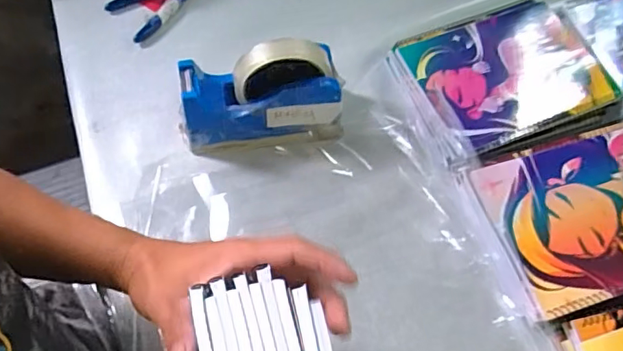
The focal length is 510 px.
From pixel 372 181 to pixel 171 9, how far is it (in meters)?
0.321

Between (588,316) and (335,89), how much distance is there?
0.298m

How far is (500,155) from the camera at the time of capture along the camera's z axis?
499mm

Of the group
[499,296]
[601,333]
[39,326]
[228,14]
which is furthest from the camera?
[228,14]

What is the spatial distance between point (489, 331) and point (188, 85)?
1.149ft

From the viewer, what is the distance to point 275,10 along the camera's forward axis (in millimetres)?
614

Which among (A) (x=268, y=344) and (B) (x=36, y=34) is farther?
(B) (x=36, y=34)

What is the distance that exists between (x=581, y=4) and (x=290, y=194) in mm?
418

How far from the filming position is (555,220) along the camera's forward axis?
0.469 metres

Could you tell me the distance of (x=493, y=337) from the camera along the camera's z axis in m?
0.455

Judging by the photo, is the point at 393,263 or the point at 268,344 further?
the point at 393,263

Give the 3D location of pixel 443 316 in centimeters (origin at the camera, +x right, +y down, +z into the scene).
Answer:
(12.0, 12.8, 46.3)

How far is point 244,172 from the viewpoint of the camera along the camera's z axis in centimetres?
51.7

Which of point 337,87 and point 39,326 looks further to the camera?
point 337,87

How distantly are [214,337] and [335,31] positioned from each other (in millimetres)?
437

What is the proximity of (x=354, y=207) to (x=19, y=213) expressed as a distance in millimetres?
289

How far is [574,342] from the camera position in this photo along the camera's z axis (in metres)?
0.427

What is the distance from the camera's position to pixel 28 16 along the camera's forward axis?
41.36 inches

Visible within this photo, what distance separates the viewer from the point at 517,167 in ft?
1.605

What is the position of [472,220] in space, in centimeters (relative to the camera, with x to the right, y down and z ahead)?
(15.5, 4.3, 48.9)

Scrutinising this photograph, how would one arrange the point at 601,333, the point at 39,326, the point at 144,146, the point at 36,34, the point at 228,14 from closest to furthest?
the point at 39,326, the point at 601,333, the point at 144,146, the point at 228,14, the point at 36,34

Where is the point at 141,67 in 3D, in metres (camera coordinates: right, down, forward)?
(-0.192, -0.121, 0.572)

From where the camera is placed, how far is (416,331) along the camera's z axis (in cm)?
45.5
